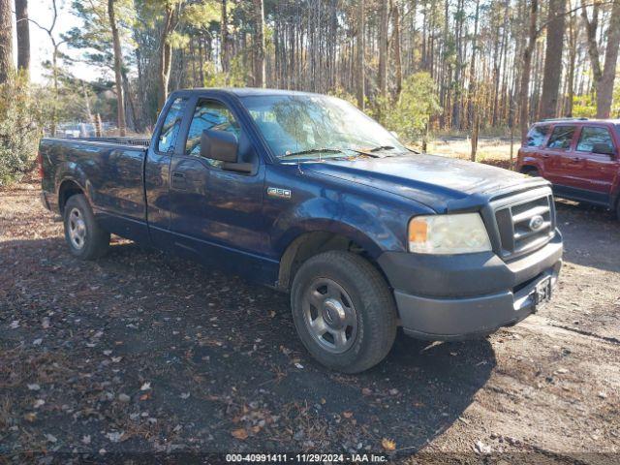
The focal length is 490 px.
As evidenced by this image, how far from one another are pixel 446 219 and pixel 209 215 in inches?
81.3

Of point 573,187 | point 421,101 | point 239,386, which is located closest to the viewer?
point 239,386

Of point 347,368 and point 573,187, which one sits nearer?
point 347,368

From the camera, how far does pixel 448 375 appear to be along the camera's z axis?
11.4 ft

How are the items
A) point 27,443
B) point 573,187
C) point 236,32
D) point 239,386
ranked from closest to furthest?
point 27,443 → point 239,386 → point 573,187 → point 236,32

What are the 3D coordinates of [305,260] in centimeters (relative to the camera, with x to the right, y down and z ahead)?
(-3, 21, 382)

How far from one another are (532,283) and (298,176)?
5.78ft

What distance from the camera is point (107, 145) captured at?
5.38 meters

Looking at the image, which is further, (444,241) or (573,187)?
(573,187)

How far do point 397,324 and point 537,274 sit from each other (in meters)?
1.02

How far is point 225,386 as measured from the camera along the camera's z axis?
130 inches

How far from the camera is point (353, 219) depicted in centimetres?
321

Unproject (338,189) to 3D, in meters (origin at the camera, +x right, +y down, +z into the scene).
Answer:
(0.19, -0.29, 3.33)

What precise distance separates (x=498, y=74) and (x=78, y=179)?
45.7m

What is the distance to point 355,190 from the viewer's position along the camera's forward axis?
3.25m

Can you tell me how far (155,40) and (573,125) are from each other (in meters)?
49.1

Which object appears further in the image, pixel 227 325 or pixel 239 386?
pixel 227 325

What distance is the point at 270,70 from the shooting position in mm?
47469

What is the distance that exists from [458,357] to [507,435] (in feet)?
3.00

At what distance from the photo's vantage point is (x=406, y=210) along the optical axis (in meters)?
3.01

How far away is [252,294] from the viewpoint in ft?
16.5

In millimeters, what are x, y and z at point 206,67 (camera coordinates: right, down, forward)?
(-4035, -6460, 19266)

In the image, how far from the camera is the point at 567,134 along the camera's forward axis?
31.0 feet
